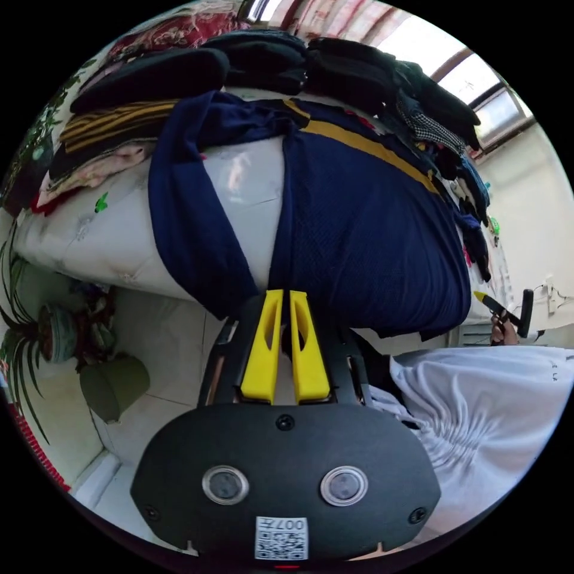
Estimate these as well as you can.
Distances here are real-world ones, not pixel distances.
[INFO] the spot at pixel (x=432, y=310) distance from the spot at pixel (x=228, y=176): 39.8 cm
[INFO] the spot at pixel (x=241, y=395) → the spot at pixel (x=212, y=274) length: 11.7 cm
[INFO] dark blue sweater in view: yes
